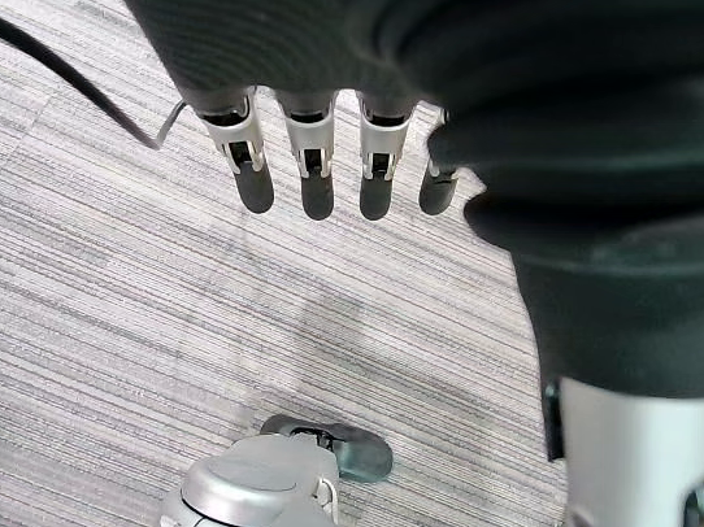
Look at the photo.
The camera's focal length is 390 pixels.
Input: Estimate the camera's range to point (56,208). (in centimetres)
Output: 54.1 centimetres
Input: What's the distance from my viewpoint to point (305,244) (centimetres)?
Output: 58.5 centimetres
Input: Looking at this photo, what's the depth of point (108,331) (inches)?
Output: 20.3 inches
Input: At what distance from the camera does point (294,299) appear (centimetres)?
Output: 56.3 centimetres
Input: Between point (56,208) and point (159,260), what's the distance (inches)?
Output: 6.0 inches
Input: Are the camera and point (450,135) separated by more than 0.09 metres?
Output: no
